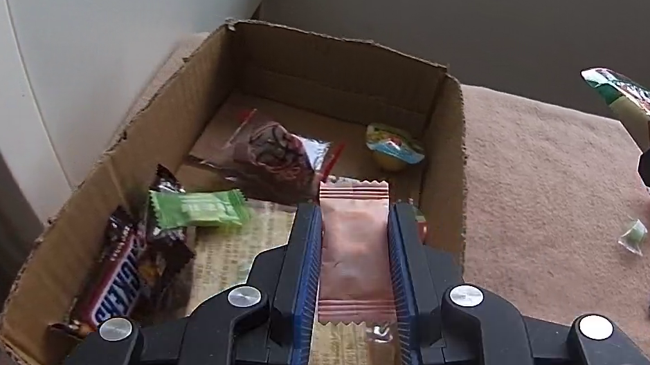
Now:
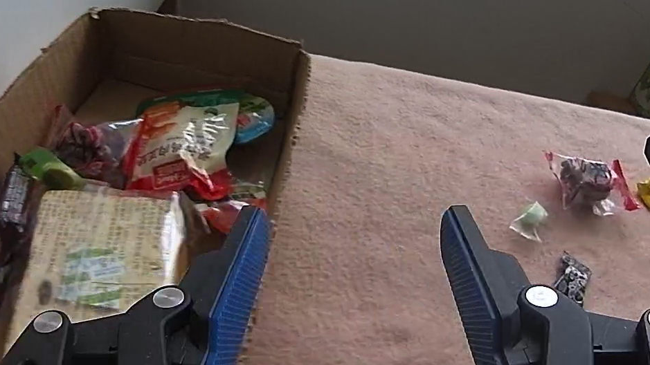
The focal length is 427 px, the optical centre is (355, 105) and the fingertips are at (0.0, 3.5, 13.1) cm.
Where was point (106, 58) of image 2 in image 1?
[238, 71]
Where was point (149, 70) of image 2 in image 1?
[281, 85]
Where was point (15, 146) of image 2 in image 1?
[159, 158]
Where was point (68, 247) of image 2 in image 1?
[240, 264]
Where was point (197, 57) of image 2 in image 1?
[337, 75]
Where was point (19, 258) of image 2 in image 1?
[180, 276]
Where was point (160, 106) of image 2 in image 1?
[298, 121]
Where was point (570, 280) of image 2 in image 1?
out of view
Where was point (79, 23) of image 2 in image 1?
[217, 34]
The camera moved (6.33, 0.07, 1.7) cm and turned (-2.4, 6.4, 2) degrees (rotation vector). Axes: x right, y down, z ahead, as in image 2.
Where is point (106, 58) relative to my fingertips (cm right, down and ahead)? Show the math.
Same point in image 1: (238, 71)
Lens distortion: too large to triangulate
Estimated depth ~ 28.0 cm
Right of the camera ~ -18.6 cm
Down from the camera ~ -3.5 cm
From the fingertips = (right, down, depth) - fingertips = (-18.6, -3.5, 28.0) - (0.0, 3.5, 13.1) = (-18.6, -7.0, 14.9) cm
If I closed now, would that point be between the fingertips? no
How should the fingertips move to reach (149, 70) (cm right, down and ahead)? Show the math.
Same point in image 1: (281, 85)
Lens distortion: too large to triangulate
Estimated depth ~ 28.8 cm
Right of the camera ~ -15.1 cm
Down from the camera ~ -2.5 cm
From the fingertips = (right, down, depth) - fingertips = (-15.1, -2.5, 28.8) - (0.0, 3.5, 13.1) = (-15.1, -6.0, 15.7) cm
If I closed now, would that point be between the fingertips? no
